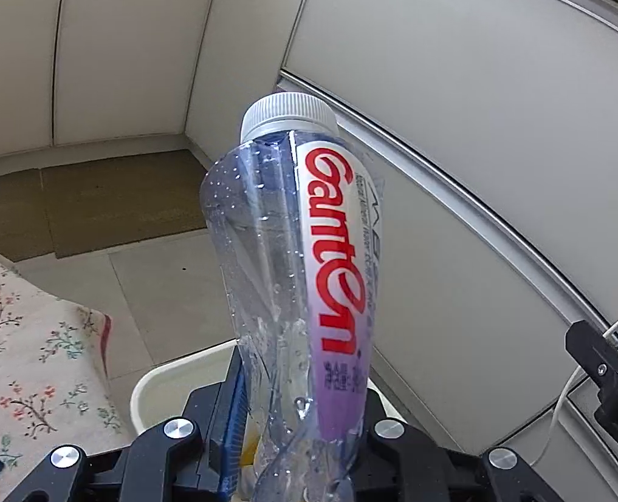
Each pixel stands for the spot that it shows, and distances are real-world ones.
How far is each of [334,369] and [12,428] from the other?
11.53 inches

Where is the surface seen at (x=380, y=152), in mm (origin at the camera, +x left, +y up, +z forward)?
(-111, 152, 555)

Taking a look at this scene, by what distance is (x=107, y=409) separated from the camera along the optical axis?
26.2 cm

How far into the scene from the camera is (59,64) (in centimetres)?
68.2

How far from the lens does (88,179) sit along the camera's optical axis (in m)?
0.884

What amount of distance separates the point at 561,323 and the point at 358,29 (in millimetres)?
523

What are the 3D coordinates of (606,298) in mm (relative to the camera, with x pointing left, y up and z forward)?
(-350, -50, 334)

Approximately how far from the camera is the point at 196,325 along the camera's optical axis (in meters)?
0.668

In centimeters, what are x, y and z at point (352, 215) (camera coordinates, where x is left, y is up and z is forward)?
(-1.1, 0.9, 9.5)

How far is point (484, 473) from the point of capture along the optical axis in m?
0.064

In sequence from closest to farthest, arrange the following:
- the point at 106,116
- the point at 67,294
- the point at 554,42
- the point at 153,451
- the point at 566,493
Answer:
the point at 153,451 < the point at 554,42 < the point at 566,493 < the point at 67,294 < the point at 106,116

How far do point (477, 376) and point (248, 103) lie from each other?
707mm

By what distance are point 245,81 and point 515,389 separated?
31.45 inches

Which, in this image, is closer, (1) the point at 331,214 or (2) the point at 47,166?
(1) the point at 331,214

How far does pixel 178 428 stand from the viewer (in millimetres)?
75

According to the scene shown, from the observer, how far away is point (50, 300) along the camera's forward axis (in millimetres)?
312

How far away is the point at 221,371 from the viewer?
342 millimetres

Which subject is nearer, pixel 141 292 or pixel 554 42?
pixel 554 42

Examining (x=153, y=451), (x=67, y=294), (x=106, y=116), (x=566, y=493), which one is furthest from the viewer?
(x=106, y=116)

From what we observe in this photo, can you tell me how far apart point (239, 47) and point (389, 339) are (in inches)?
28.11

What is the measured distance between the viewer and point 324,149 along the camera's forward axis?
10.2cm

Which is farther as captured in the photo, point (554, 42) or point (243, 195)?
point (554, 42)

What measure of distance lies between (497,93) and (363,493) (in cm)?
47.2
